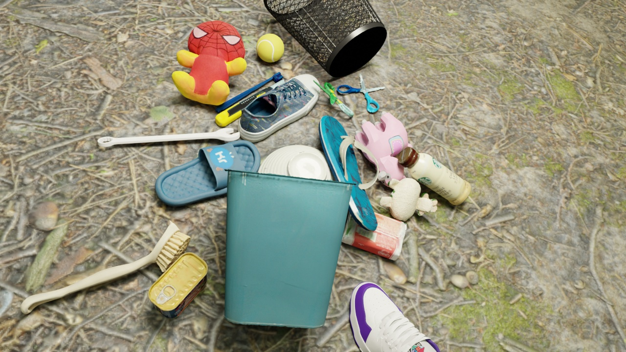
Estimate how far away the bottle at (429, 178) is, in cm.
92.0
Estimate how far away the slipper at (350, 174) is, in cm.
87.9
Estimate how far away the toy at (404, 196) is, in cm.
90.1
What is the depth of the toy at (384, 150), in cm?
96.1
